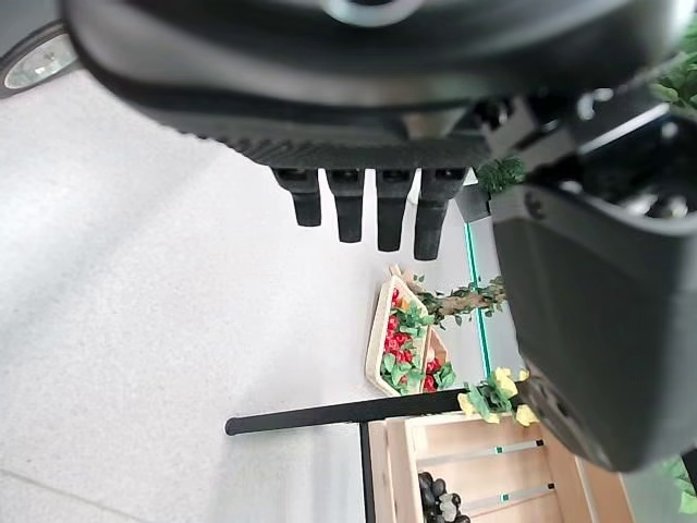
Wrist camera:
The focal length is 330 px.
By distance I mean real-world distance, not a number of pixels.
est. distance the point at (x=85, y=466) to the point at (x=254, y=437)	285 millimeters
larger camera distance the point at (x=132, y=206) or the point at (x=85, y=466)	the point at (x=132, y=206)
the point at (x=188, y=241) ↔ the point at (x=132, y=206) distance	109 millimeters
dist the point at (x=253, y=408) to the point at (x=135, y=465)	228 millimeters
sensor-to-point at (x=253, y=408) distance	673 millimeters
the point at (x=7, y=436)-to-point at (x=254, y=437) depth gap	294 millimeters
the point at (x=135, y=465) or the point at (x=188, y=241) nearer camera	the point at (x=135, y=465)
